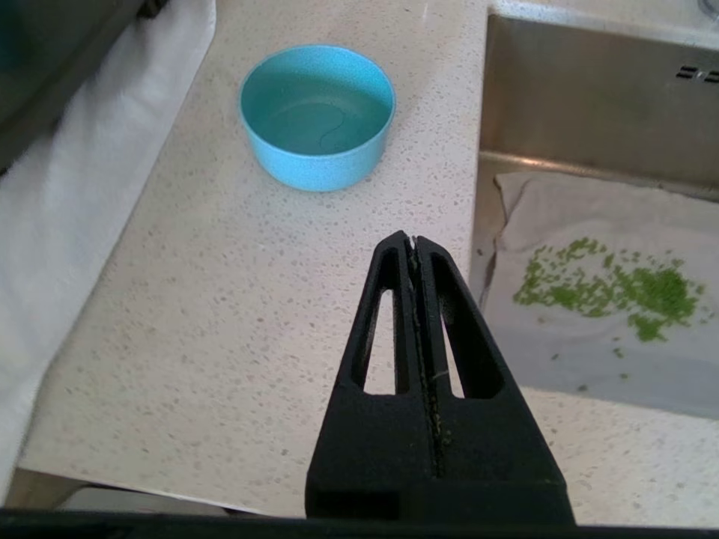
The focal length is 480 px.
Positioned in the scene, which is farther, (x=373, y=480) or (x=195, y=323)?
(x=195, y=323)

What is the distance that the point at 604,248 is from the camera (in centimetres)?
60.7

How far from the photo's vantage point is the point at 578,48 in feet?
1.738

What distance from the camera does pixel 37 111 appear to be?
32.2cm

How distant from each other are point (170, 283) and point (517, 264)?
415 millimetres

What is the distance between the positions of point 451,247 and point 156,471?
24.1cm

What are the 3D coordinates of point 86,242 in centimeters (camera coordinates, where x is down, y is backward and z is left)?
(-1.9, -34.2, 19.2)

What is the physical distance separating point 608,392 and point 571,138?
0.325m

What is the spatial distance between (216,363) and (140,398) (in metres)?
0.050

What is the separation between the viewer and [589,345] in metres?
0.548

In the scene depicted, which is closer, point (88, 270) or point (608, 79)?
point (88, 270)

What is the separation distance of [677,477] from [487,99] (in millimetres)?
468

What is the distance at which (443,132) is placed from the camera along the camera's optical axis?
41.0cm

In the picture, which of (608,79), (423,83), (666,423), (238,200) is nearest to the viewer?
(666,423)

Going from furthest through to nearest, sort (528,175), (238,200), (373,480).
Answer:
(528,175)
(238,200)
(373,480)

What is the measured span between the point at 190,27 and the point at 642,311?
0.578 m

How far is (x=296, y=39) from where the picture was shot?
45.8cm

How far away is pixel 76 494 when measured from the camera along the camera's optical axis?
0.925ft

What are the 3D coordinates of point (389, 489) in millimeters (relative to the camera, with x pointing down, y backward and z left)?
(29, -65, -4)

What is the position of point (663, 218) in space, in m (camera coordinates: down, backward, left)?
(-0.068, -0.637, -0.405)

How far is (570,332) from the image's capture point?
55.5 cm

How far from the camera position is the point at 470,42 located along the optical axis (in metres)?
0.469

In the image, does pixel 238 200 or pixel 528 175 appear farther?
pixel 528 175
